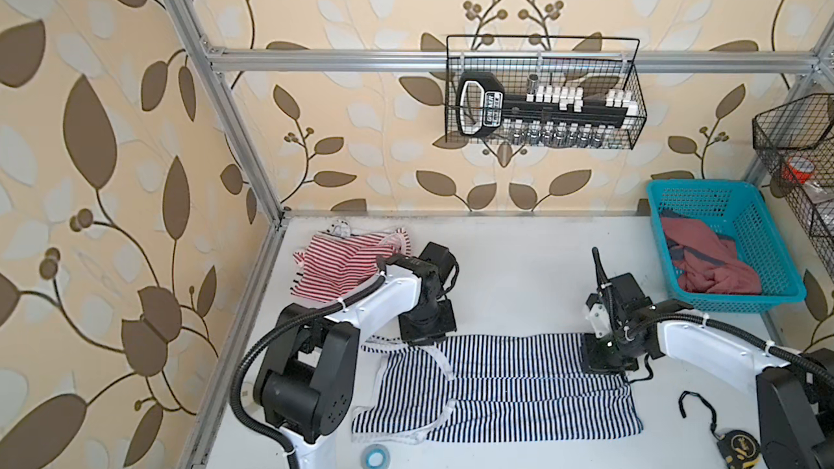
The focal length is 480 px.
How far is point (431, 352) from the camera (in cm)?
96.6
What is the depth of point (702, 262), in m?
1.092
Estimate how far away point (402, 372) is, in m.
0.955
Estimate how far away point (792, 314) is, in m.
1.081
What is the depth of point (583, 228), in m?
1.199
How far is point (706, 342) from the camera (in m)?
0.586
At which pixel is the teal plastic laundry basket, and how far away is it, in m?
(722, 238), 1.164 m
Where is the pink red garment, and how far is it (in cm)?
(698, 274), 105.8 cm
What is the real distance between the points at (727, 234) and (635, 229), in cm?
22.4
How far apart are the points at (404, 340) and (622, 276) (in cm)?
39.1
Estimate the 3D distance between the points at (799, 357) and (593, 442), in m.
0.443
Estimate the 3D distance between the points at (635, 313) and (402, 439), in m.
0.475
